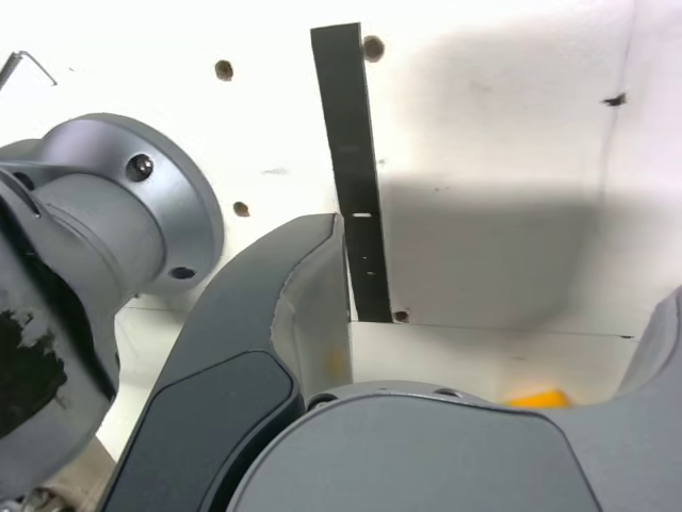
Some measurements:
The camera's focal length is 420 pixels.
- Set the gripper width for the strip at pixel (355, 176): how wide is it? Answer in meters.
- 0.019 m.
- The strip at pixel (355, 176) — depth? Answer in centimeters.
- 19.0 cm.
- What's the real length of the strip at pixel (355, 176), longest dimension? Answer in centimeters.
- 14.8 cm.
